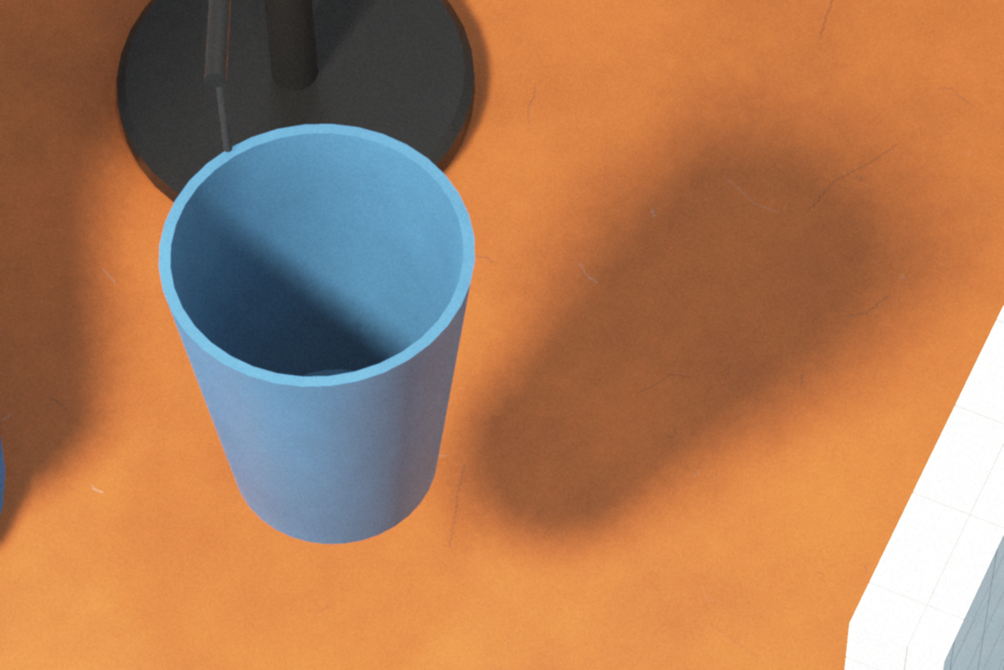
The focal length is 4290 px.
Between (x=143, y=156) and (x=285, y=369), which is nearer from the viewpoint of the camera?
(x=285, y=369)

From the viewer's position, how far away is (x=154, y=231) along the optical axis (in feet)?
4.532

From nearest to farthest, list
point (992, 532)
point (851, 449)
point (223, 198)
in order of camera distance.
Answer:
point (992, 532)
point (223, 198)
point (851, 449)

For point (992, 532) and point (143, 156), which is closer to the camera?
point (992, 532)

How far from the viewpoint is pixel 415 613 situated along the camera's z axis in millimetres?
1303

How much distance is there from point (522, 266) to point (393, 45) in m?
0.090

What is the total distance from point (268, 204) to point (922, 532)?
1.077 ft

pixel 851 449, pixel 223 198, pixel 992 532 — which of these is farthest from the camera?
pixel 851 449

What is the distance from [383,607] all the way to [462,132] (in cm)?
17.3

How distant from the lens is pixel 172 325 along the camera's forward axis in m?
1.362

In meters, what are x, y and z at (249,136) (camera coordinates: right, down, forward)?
(-0.082, -0.064, 1.384)

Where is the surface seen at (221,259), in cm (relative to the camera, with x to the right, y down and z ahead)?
(-7.5, -2.0, 114.4)

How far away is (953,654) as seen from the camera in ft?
2.799

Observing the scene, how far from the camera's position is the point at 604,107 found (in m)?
1.405

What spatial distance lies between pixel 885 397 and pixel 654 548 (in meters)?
0.091

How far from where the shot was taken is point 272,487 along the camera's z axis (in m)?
1.149

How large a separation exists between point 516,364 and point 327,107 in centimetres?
11.0

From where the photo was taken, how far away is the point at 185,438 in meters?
1.338

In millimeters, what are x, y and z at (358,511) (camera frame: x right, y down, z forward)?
(-39, 48, 1157)

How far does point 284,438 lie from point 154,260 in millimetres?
271

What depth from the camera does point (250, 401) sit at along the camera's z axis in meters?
1.101

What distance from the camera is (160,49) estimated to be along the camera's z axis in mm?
1404

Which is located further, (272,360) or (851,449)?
(851,449)
